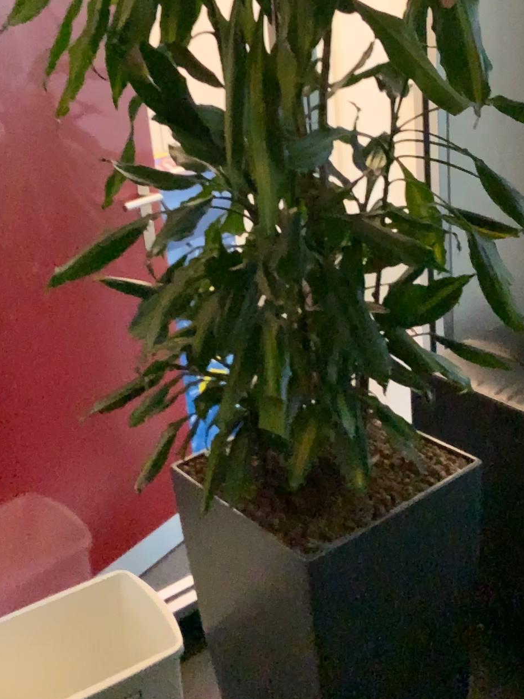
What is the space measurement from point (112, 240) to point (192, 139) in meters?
0.23

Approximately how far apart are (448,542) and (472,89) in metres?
0.85

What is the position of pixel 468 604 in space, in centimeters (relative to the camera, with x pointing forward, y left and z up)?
(167, -38, -46)

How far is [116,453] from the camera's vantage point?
8.06ft

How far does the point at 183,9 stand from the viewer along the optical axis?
1232mm

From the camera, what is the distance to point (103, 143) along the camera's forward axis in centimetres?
224

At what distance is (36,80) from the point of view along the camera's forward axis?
6.65ft

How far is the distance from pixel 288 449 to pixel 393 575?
0.94 feet

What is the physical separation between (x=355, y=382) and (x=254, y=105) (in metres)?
0.47

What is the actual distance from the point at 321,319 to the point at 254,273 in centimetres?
11

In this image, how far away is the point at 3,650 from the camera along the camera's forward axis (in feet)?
6.58

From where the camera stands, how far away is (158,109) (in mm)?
1243

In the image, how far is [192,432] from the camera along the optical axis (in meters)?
1.47

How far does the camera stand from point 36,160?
2078 millimetres

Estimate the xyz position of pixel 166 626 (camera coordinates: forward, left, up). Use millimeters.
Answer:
(2033, 207, -603)

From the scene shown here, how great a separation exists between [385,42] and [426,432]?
1.04m

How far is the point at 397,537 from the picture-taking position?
1.45m

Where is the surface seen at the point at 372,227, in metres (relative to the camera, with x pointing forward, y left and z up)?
(1.26, -0.16, 0.17)
